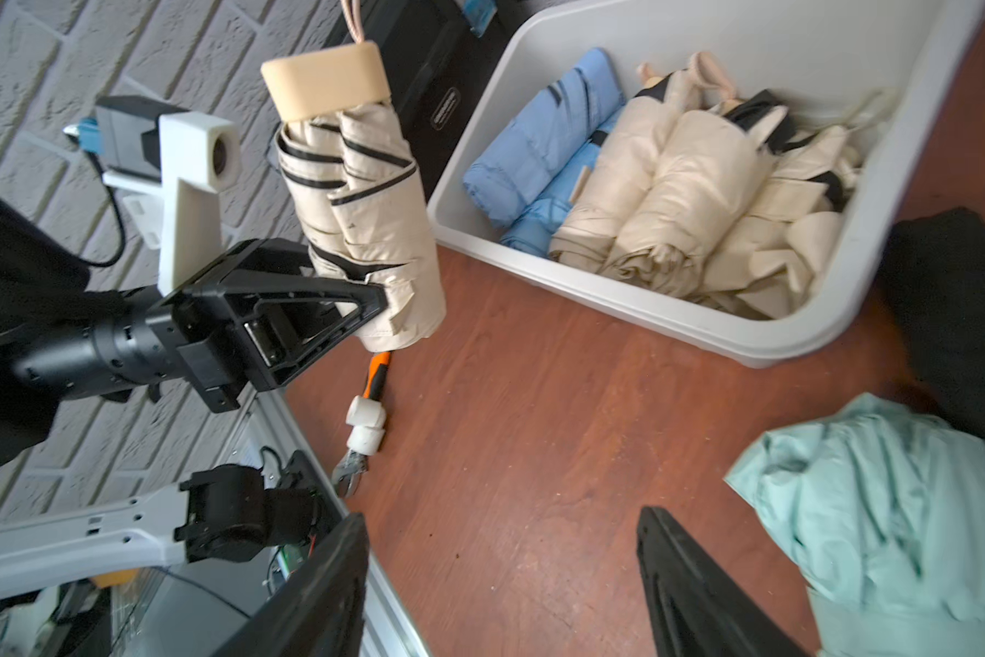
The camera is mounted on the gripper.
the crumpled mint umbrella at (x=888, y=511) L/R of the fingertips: Right.
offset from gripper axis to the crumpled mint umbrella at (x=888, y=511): Right 18.0 cm; down 6.5 cm.
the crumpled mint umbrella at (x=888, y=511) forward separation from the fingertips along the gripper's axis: 5.8 cm.
